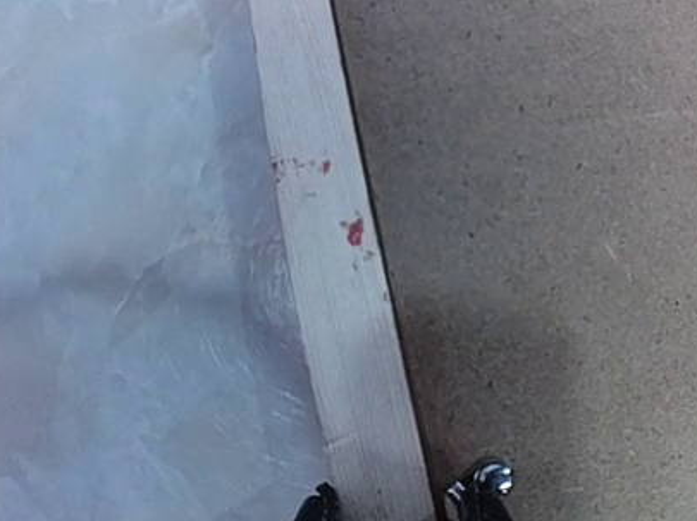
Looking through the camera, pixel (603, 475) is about 101 mm away.
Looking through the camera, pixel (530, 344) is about 107 mm away.
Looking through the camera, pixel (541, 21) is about 116 mm away.
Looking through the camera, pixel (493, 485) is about 104 mm away.
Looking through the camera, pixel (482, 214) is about 112 mm away.
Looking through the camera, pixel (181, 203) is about 123 mm away.
